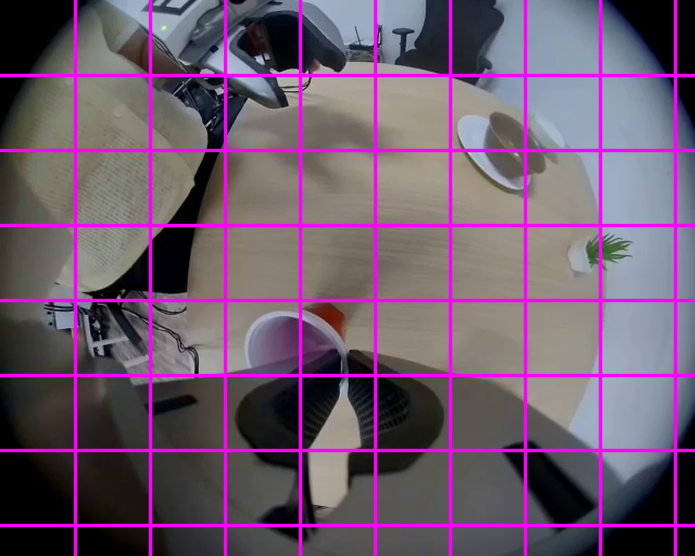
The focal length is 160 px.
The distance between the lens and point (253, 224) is two hundred one millimetres.
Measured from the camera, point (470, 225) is one hundred eighty millimetres away.
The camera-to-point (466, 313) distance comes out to one hundred seventy-four millimetres.
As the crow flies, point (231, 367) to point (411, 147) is four hundred thirteen millimetres.
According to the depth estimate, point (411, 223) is one hundred eighty-six millimetres from the camera.
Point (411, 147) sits one hundred ninety-two millimetres from the camera.
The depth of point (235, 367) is one hundred ninety-two millimetres.
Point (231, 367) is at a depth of one hundred ninety-three millimetres.
